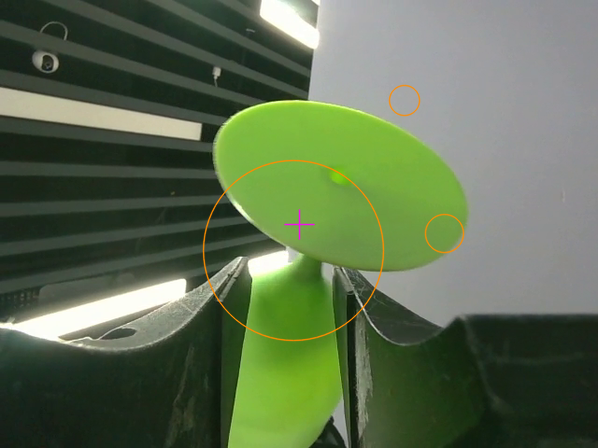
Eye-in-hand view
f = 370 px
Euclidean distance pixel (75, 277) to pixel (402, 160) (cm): 185.3
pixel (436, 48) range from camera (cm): 51.7
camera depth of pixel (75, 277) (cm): 163.0
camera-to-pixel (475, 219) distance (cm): 52.4
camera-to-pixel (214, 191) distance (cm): 221.6
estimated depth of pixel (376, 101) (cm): 57.8
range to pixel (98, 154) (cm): 157.1
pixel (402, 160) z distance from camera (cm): 14.3
